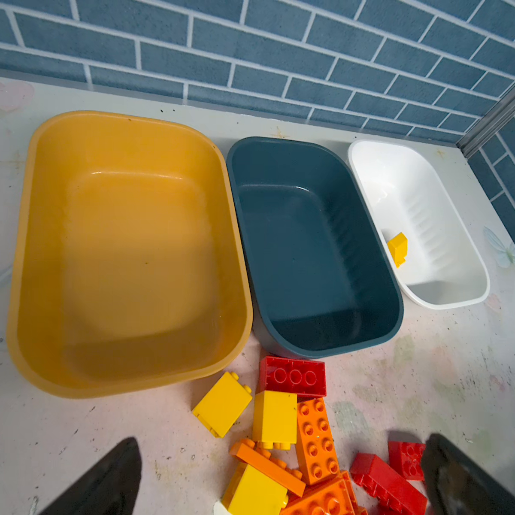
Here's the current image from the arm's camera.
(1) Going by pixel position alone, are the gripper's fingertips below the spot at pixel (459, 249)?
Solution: Yes.
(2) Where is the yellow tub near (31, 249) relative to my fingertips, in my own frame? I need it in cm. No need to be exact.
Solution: Left: 18 cm; up: 1 cm; forward: 14 cm.
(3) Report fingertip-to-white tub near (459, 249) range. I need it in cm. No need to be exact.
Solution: 41 cm.
